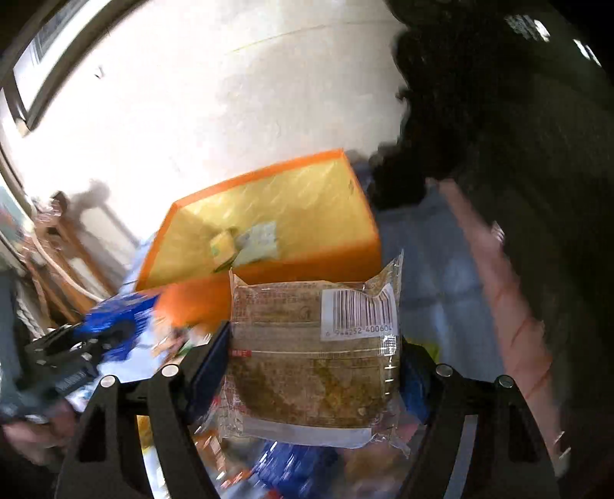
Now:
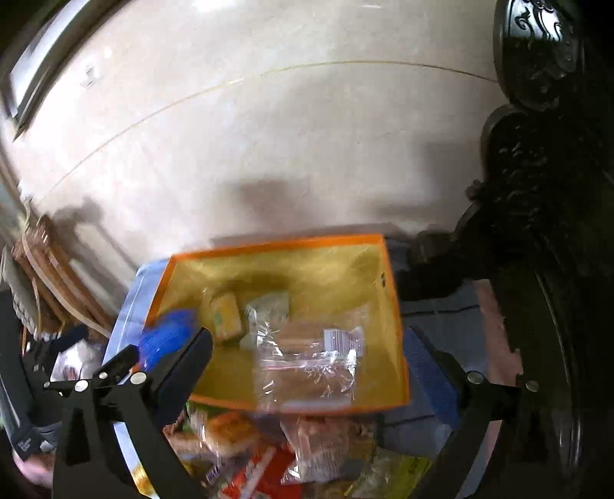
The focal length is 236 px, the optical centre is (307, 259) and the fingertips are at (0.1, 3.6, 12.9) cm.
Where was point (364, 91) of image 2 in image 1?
[309, 49]
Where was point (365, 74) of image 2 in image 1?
[308, 37]
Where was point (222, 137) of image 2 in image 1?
[209, 99]
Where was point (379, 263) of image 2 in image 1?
[345, 174]
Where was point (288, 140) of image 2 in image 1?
[260, 92]
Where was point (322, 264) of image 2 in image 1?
[300, 187]
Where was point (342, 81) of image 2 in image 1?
[292, 44]
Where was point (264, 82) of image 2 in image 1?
[238, 55]
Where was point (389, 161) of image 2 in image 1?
[337, 96]
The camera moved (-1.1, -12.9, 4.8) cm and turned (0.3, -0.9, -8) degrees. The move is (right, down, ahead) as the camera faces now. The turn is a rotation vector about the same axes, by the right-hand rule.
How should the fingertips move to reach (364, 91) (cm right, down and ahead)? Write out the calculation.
Same point in image 1: (309, 49)
Lens distortion: too large to triangulate
Estimated depth ≈ 20.2 cm
Right of the camera ≈ 6.2 cm
Down from the camera ≈ -18.1 cm
From the fingertips = (right, down, depth) - fingertips = (6.2, -18.1, 20.2) - (0.1, 3.6, 12.9) = (6.1, -21.7, 7.3) cm
Between the fingers? no
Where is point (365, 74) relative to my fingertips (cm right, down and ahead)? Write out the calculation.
Same point in image 1: (308, 37)
Lens distortion: too large to triangulate
Estimated depth ≈ 18.6 cm
Right of the camera ≈ 6.2 cm
Down from the camera ≈ -19.5 cm
From the fingertips = (right, down, depth) - fingertips = (6.2, -19.5, 18.6) - (0.1, 3.6, 12.9) = (6.1, -23.1, 5.7) cm
Between the fingers? no
